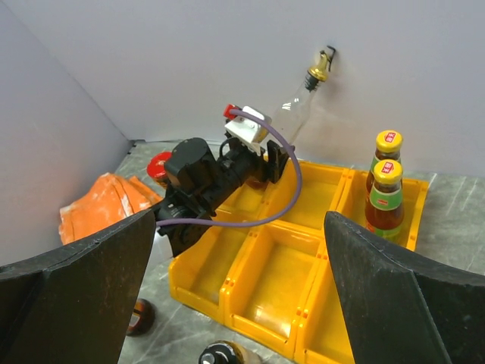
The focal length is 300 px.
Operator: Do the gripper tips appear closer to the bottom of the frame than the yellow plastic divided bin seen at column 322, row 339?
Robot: no
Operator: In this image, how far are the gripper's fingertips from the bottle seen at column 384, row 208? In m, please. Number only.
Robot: 0.316
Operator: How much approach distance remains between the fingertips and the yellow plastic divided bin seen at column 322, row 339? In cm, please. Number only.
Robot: 2.2
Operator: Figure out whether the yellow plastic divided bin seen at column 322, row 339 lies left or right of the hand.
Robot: right
